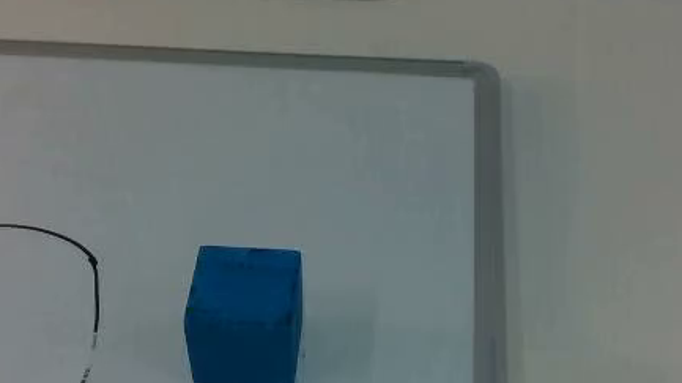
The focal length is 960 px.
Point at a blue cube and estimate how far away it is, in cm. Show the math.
Position in the image: (244, 300)
Edges: (184, 314), (301, 320)
Size in the image = √((301 − 184)² + (320 − 314)²) = 117 px
Physical size ≈ 5.4 cm
Distance from the camera = focal length × physical size ÷ size in the image = 960 × 5.4 ÷ 117 = 44.3 cm
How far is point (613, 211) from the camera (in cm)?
55.0
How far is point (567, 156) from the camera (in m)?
0.581
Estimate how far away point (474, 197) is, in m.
0.552
